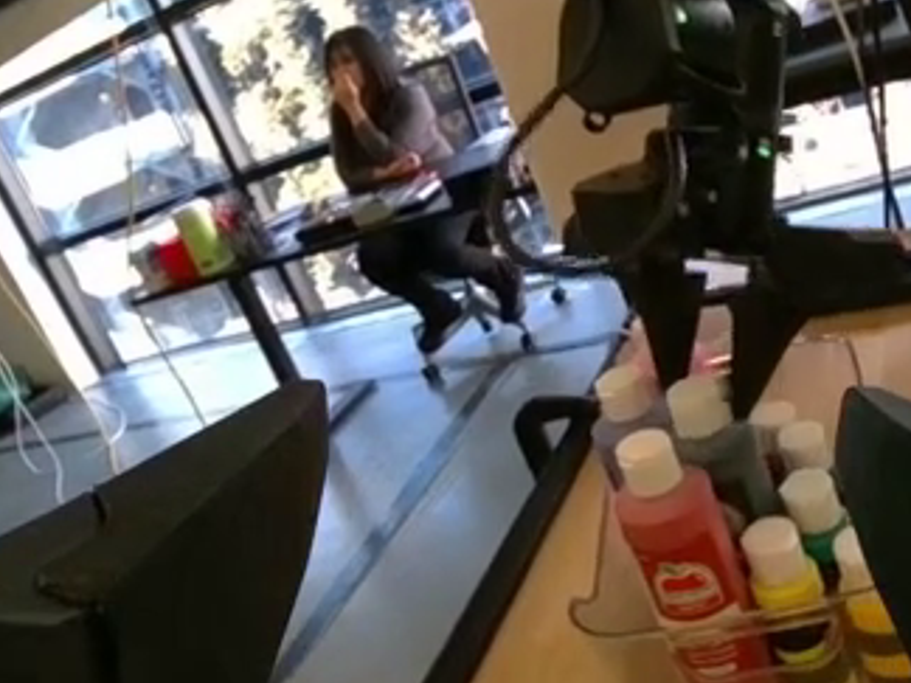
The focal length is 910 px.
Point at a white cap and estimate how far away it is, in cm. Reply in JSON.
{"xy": [808, 493], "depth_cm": 46.2}
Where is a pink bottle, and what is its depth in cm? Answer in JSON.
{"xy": [670, 512], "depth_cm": 43.4}
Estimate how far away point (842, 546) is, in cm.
42.1
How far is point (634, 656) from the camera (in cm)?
54.6
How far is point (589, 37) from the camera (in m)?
0.410
